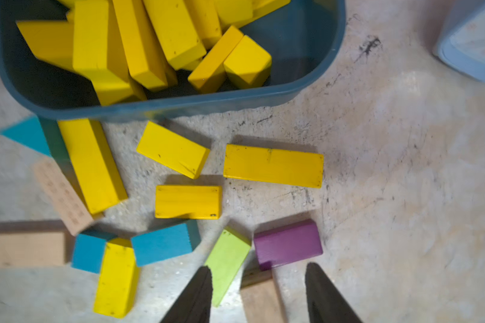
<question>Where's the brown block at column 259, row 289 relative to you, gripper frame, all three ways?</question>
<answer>right 0.1 in; down 2.8 in; forward 1.7 in</answer>
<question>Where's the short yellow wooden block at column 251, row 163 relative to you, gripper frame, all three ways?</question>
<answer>left 0.2 in; up 0.3 in; forward 4.1 in</answer>
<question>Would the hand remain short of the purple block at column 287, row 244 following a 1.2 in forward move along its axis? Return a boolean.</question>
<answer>true</answer>
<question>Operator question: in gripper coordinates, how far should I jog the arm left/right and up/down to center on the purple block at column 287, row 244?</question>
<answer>right 1.1 in; down 2.0 in</answer>
